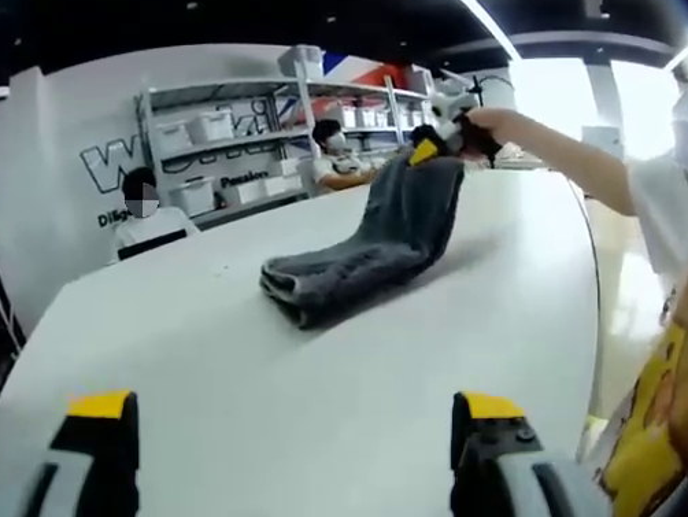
How far away from the viewer does the point at 359,322 sit?
31.1 cm.
Between the white table at 288,401 and the point at 66,198, what's closest to the camera?
The white table at 288,401.
How far from the camera would you say the point at 243,466 is?
14.8 cm.
